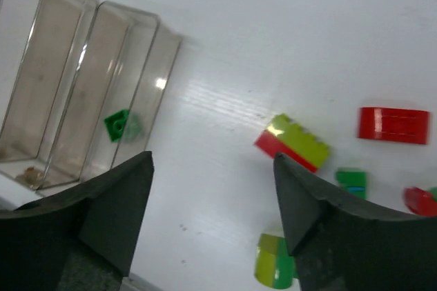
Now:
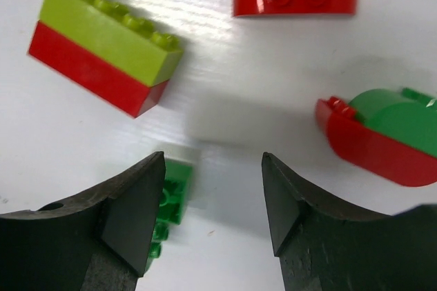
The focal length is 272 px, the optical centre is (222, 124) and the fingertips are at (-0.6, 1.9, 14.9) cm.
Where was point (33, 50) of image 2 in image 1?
[258, 143]
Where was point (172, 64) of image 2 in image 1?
[326, 157]
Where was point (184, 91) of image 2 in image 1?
[330, 171]
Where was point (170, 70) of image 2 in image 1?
[324, 160]
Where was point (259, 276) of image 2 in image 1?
out of view
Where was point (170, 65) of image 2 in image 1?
[325, 157]
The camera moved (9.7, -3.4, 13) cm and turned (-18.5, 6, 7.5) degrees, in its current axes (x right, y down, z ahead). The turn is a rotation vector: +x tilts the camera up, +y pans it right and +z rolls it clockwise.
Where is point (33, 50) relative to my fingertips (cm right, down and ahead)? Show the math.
Same point in image 1: (258, 143)
Lens distortion: small
Without the rotation = (258, 143) rotated by (18.5, -6, -7.5) degrees = (226, 51)
Parallax in x = 226 − 33 = 193 px
Pixels from centre = 226 − 222 = 4 px
Depth = (focal length × move right − pixels from centre × move ahead) / parallax = (272 × 9.7 − 4 × 13) / 193 = (2638.4 − 52) / 193 = 2586.4 / 193 = 13.4 cm
Right of the camera ≈ -9.5 cm
Down from the camera ≈ -3.7 cm
From the fingertips = (right, down, depth) − fingertips = (-9.5, -3.7, 13.4) − (-0.6, 1.9, 14.9) = (-8.9, -5.6, -1.5) cm
Between the fingers? no
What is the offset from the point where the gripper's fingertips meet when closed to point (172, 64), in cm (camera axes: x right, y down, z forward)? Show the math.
Same point in image 1: (326, 157)
Lens distortion: small
Without the rotation = (326, 157) rotated by (18.5, -6, -7.5) degrees = (294, 57)
Parallax in x = 294 − 172 = 122 px
Pixels from centre = 294 − 222 = 72 px
Depth = (focal length × move right − pixels from centre × move ahead) / parallax = (272 × 9.7 − 72 × 13) / 122 = (2638.4 − 936) / 122 = 1702.4 / 122 = 14.0 cm
Right of the camera = (x − centre x) × depth / focal length = (172 − 222) × 14.0 / 272 = -2.6 cm
Down from the camera = (y − centre y) × depth / focal length = (64 − 124) × 14.0 / 272 = -3.1 cm
From the fingertips = (right, down, depth) − fingertips = (-2.6, -3.1, 14.0) − (-0.6, 1.9, 14.9) = (-2.0, -5.0, -0.9) cm
Between the fingers? no
